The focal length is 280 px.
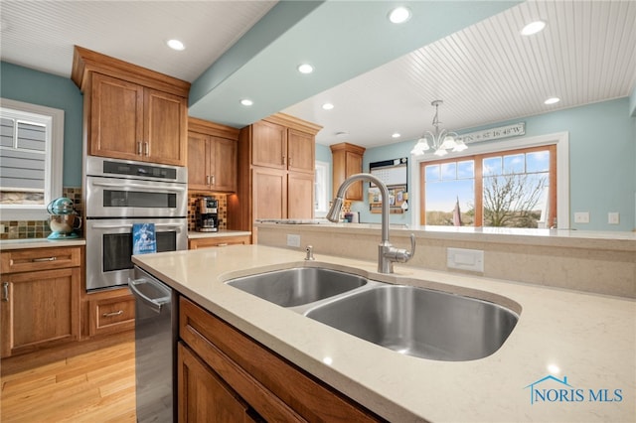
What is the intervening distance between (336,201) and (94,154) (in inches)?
91.2

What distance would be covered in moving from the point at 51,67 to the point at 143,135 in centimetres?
94

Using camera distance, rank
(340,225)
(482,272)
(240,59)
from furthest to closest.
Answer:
(240,59) → (340,225) → (482,272)

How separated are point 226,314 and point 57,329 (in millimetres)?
2414

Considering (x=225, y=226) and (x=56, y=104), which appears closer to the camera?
(x=56, y=104)

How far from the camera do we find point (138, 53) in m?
2.30

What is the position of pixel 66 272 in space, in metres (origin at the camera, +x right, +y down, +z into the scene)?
(-1.97, 0.48, 2.20)

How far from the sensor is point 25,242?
211cm

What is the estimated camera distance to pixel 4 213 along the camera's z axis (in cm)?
236

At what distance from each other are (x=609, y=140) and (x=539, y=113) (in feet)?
2.51

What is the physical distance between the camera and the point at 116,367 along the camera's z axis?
2.07 metres

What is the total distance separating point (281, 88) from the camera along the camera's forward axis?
2.50m

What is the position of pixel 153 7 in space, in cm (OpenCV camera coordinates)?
(-106, -131, 181)

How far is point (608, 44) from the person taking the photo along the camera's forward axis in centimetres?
214

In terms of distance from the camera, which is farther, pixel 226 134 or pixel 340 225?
pixel 226 134

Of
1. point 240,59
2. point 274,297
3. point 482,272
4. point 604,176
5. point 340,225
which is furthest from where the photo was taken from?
point 604,176

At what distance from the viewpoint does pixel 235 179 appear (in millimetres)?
3572

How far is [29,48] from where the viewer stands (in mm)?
2205

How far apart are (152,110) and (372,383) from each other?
3013 millimetres

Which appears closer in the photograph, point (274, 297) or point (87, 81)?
point (274, 297)

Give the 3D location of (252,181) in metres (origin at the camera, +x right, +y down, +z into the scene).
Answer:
(-0.79, -0.37, 3.42)

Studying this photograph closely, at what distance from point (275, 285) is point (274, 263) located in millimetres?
95

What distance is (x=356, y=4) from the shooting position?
4.89 ft
